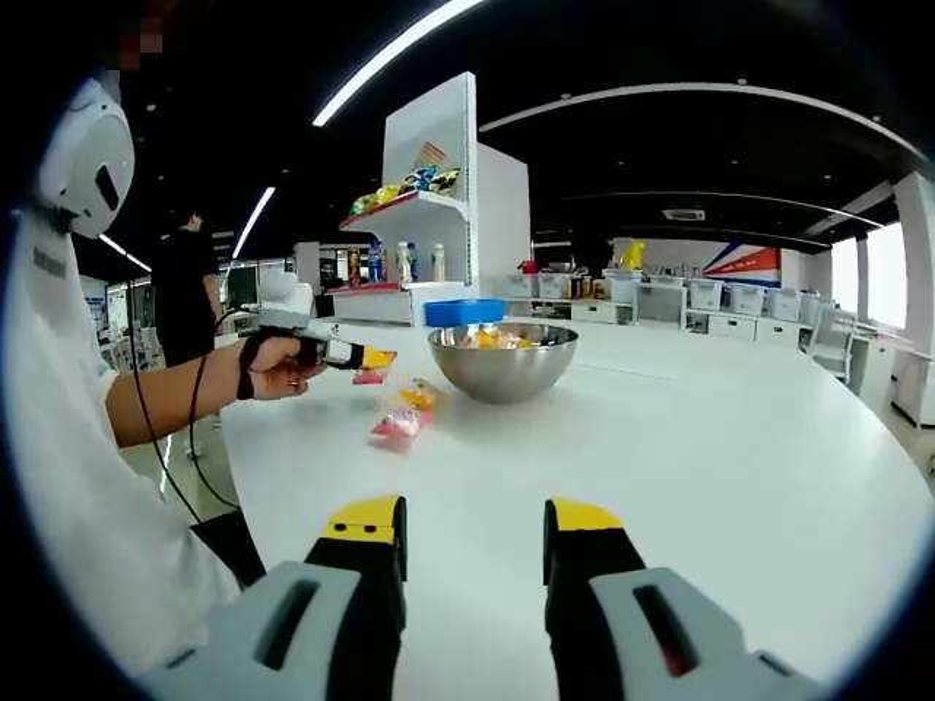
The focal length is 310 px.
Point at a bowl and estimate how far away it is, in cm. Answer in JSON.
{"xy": [504, 361], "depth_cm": 32.3}
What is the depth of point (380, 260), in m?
1.31
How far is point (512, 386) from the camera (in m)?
0.35
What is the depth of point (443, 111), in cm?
124.8
